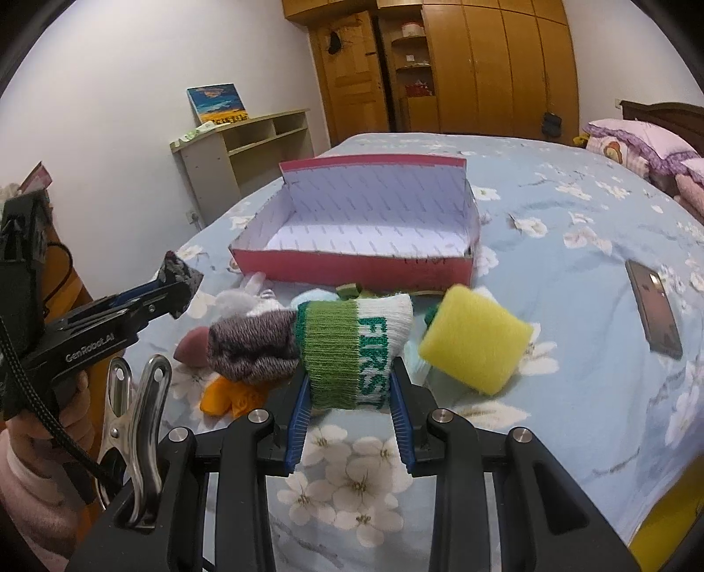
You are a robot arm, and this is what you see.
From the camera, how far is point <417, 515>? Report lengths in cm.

12.0 centimetres.

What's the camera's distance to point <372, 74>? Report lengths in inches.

92.8 inches.

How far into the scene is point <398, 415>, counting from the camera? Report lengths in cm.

8.6 centimetres.

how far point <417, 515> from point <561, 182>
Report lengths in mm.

749 millimetres.

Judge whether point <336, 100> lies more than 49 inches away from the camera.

Yes.

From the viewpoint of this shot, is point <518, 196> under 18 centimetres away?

No.

